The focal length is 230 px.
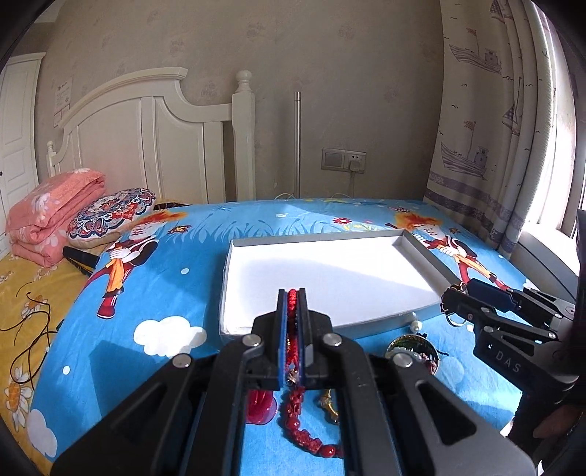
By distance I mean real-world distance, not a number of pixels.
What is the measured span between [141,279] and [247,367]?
0.970 feet

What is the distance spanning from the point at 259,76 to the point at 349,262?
78.1 centimetres

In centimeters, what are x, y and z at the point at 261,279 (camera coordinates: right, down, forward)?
(-3.9, 5.0, 28.4)

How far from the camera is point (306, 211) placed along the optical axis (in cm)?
49.4

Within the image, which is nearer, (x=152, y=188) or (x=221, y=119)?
(x=221, y=119)

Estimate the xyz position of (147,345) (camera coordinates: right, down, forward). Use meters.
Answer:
(-0.152, 0.110, 0.183)

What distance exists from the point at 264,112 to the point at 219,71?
0.266m

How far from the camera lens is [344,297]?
0.262 meters

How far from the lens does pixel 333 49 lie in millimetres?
621

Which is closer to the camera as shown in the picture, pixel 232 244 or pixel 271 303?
pixel 271 303

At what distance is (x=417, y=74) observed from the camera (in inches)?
24.72

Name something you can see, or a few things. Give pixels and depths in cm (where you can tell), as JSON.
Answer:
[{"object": "white headboard", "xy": [146, 139], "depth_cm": 76.2}, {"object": "patterned cushion", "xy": [109, 214], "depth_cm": 51.7}, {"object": "folded pink quilt", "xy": [55, 212]}]

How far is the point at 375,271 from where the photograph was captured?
1.004 ft

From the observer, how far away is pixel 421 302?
24.6 cm

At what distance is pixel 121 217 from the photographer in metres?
0.524

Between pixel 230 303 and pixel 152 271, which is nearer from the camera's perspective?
pixel 230 303

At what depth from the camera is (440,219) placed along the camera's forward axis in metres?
0.503

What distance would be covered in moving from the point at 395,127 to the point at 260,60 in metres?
0.593
